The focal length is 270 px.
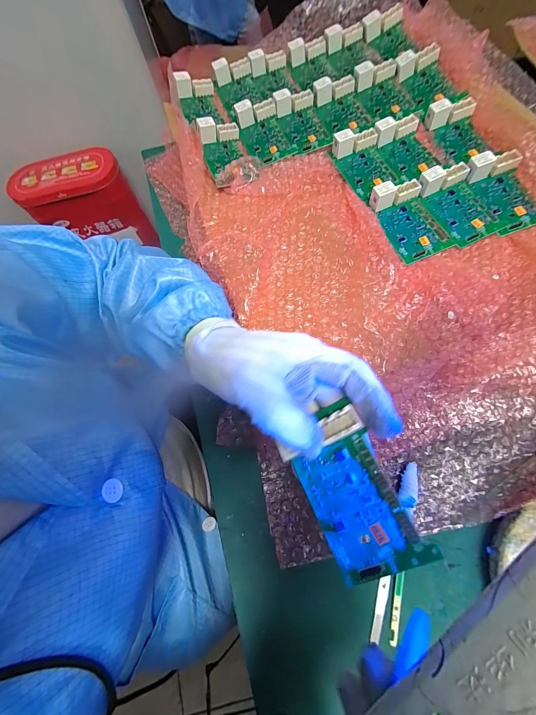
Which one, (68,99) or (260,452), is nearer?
(260,452)

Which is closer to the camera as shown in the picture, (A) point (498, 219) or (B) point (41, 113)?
(A) point (498, 219)

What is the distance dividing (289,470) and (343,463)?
107 millimetres

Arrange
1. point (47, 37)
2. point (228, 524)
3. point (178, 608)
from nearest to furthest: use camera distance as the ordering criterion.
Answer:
1. point (228, 524)
2. point (178, 608)
3. point (47, 37)

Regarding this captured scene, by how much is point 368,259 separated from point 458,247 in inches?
4.62

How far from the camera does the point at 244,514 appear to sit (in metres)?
0.27

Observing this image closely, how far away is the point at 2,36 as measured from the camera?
72.1 centimetres

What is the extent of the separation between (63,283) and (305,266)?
245 mm

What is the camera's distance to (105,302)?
279 millimetres

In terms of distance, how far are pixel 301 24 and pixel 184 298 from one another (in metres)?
0.49

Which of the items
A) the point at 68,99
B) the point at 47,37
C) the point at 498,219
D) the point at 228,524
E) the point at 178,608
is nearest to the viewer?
the point at 228,524

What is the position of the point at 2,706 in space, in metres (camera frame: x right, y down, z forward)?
(-0.138, 0.181, 0.143)

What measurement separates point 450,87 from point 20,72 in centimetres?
111.7

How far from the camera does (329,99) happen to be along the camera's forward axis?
1.283 feet

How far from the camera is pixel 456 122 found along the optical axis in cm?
35.4

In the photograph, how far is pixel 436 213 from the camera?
31.8 cm

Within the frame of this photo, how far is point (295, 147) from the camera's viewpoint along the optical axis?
0.37 m

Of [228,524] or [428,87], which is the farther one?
[428,87]

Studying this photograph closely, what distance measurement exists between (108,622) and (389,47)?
2.488 feet

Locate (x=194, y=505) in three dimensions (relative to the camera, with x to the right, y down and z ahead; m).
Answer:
(-0.105, 0.210, 0.391)

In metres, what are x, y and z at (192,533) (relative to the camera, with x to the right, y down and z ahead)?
(-0.103, 0.241, 0.376)

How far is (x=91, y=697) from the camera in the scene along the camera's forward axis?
18.6 centimetres

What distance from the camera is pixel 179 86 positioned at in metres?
0.40
